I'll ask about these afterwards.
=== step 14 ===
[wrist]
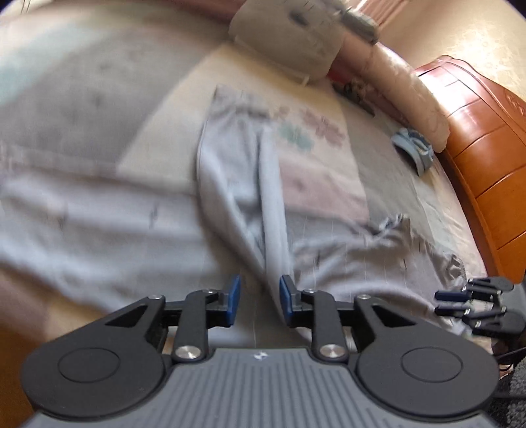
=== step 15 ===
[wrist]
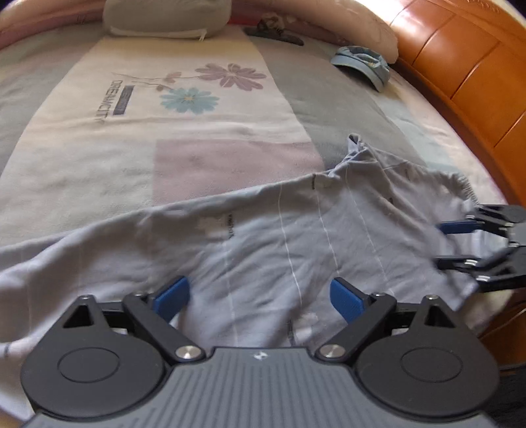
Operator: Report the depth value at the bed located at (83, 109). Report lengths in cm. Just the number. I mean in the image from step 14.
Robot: 21.6
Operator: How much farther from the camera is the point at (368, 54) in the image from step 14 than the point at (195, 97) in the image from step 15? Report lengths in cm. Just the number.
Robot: 38.0
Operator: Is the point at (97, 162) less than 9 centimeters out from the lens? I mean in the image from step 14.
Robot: no
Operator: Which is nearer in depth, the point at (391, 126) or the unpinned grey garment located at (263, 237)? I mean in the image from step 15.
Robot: unpinned grey garment located at (263, 237)
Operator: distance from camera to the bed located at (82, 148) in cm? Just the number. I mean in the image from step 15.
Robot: 18.1
